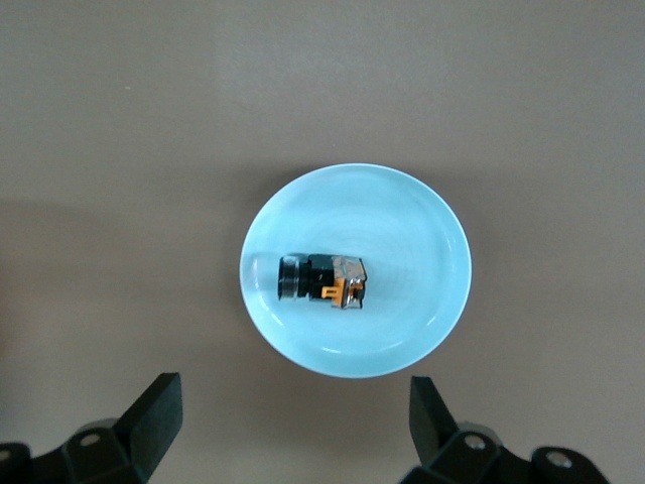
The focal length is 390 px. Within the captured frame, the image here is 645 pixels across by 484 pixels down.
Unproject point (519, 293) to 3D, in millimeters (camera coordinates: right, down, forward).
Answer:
(167, 43, 333)

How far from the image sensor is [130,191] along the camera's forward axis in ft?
1.039

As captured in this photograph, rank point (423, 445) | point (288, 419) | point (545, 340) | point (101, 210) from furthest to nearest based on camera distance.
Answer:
1. point (288, 419)
2. point (545, 340)
3. point (101, 210)
4. point (423, 445)

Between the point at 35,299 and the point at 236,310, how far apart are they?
0.600ft

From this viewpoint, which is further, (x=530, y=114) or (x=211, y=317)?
(x=211, y=317)

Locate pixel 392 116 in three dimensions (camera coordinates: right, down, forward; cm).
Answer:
(5.1, -9.6, 29.4)

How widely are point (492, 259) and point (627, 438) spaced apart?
0.235 m

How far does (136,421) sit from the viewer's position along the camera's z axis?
113 mm

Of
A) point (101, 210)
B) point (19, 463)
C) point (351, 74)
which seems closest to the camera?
point (19, 463)

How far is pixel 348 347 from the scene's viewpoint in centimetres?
34.9

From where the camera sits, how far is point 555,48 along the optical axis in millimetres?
276

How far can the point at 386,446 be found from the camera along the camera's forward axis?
1.263 ft

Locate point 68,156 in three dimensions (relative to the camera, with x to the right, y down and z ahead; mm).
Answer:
(-206, -70, 310)

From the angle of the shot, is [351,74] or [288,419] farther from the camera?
[288,419]

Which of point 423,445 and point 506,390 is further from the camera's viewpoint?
point 506,390

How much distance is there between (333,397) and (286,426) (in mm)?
57

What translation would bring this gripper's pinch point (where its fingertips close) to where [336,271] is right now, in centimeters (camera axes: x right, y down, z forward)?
(1.9, -3.8, 14.1)

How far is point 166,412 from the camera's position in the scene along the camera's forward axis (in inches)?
5.28

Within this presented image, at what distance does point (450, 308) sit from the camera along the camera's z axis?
12.65 inches

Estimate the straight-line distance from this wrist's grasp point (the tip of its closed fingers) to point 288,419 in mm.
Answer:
244

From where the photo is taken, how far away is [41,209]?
1.061 ft

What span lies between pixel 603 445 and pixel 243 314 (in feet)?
1.211

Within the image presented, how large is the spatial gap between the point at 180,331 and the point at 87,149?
17.2 centimetres

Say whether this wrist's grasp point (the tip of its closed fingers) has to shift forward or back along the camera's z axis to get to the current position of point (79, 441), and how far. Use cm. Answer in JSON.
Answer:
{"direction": "back", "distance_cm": 6.2}

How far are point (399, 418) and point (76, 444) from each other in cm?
32.8

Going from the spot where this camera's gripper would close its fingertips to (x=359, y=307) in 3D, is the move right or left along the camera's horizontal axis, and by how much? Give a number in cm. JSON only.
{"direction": "right", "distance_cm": 3.8}

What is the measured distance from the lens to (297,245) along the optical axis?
1.068ft
